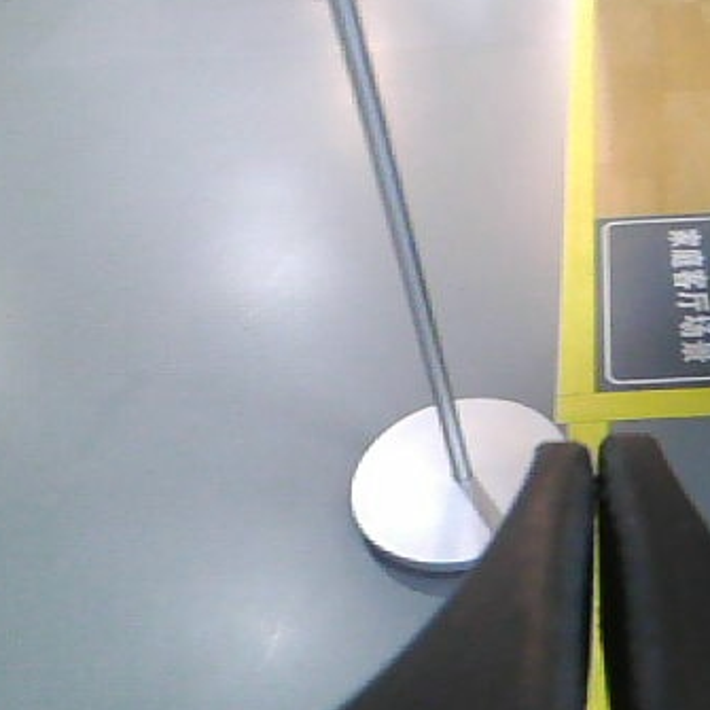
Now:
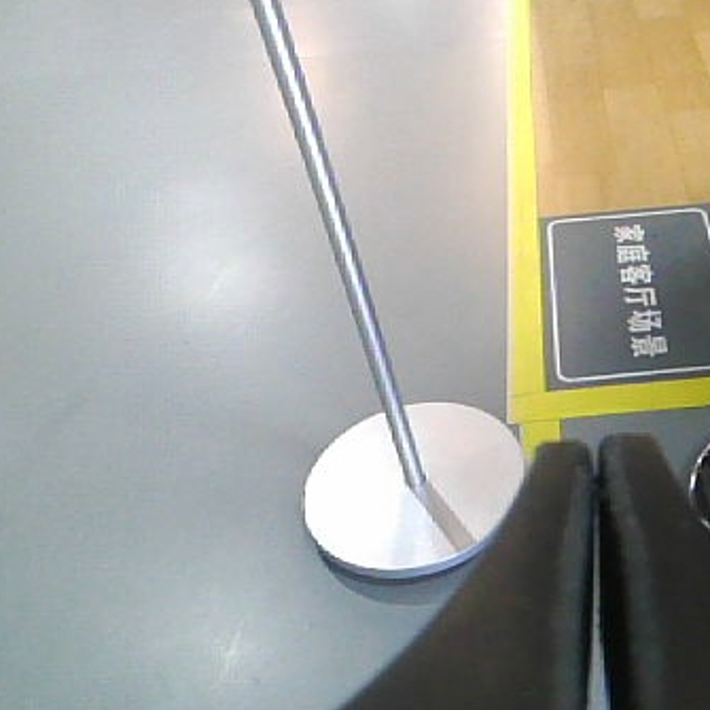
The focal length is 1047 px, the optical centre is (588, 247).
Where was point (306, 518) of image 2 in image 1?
[353, 507]
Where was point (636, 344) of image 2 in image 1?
[688, 349]
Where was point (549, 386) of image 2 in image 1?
[598, 388]
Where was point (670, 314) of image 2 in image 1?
out of view
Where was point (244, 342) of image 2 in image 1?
[302, 329]
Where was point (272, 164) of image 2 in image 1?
[335, 155]
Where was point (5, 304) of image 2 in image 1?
[74, 281]
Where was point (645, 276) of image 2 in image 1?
[699, 281]
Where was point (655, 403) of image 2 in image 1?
[705, 409]
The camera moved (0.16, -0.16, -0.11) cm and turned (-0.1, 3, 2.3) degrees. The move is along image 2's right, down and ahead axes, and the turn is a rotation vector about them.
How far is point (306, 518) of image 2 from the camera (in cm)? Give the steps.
In image 1: (353, 507)
Lens distortion: small
Without the rotation = (353, 507) rotated by (0.1, -3, -2.3) degrees = (306, 519)
Shift in y = 519 - 518 = 1 px, too small to triangulate
Estimated depth ≈ 124.8 cm
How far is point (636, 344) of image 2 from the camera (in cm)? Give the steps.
In image 1: (688, 349)
Lens distortion: small
Without the rotation = (688, 349) rotated by (0.1, -3, -2.3) degrees = (637, 344)
Shift in x = 637 - 636 = 1 px, too small to triangulate
Estimated depth ≈ 152.6 cm
